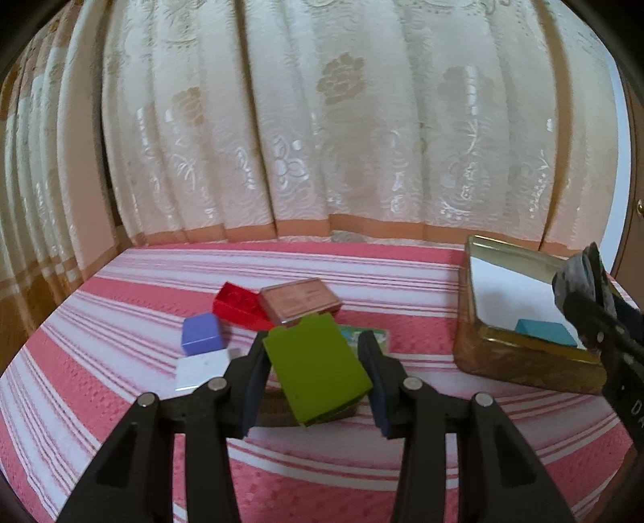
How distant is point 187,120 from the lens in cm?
31.9

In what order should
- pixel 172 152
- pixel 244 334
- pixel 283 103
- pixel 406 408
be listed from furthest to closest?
1. pixel 172 152
2. pixel 283 103
3. pixel 244 334
4. pixel 406 408

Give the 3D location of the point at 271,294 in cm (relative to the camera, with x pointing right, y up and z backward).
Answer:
(-3.9, -1.8, -21.7)

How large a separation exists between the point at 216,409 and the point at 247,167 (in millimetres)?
359

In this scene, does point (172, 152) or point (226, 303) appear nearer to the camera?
point (226, 303)

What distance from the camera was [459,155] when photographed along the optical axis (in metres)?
0.295

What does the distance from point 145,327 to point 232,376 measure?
0.236 metres

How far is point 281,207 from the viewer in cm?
37.9

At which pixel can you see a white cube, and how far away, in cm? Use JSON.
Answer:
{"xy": [201, 368], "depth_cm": 16.7}

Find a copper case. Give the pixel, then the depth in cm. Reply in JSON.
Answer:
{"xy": [300, 300], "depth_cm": 22.5}

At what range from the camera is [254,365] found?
8.8 cm

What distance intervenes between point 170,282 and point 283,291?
21.2cm

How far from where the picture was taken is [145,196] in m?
0.395

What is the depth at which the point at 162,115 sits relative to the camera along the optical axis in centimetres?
30.5

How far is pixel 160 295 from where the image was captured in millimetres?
296

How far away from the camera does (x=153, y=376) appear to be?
0.180 m

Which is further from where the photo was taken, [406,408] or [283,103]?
[283,103]

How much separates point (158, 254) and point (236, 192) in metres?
0.212

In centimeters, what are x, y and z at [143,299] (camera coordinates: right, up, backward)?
(-24.3, -3.6, -28.8)

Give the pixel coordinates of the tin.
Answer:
(523, 366)

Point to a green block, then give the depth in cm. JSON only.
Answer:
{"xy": [316, 368], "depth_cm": 9.0}

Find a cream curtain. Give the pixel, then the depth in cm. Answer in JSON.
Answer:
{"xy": [322, 141], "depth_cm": 35.1}

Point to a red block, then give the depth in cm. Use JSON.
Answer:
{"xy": [238, 304], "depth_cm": 22.0}
